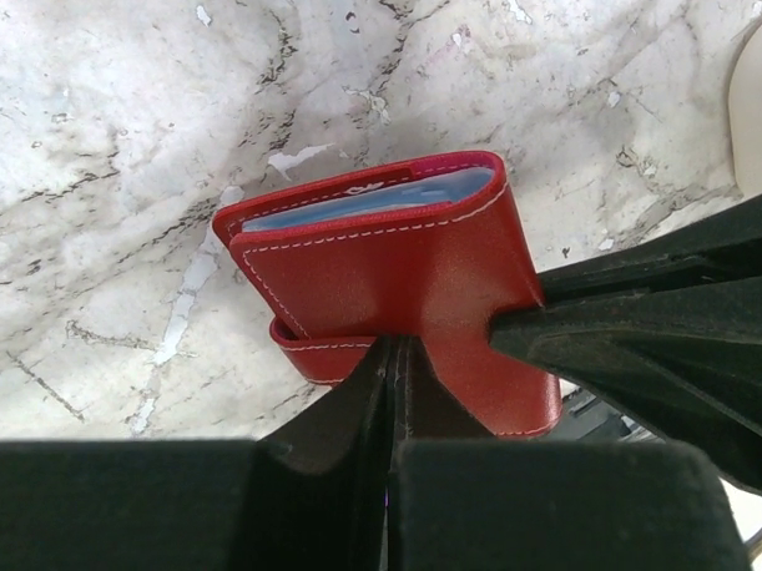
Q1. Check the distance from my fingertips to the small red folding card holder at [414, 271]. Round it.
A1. 1 inch.

